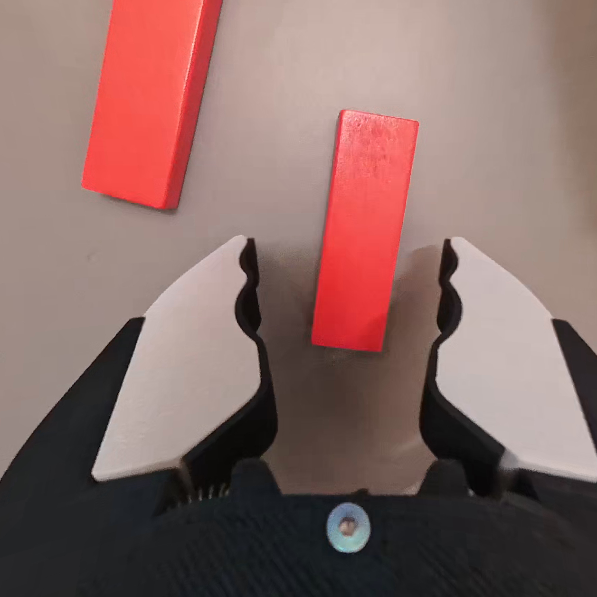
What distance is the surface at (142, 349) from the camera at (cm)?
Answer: 9 centimetres
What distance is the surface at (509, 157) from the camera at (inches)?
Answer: 6 inches
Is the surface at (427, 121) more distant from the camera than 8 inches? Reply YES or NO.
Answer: NO
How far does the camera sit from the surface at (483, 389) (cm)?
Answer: 7 centimetres
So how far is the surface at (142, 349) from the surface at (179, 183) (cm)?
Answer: 9 centimetres
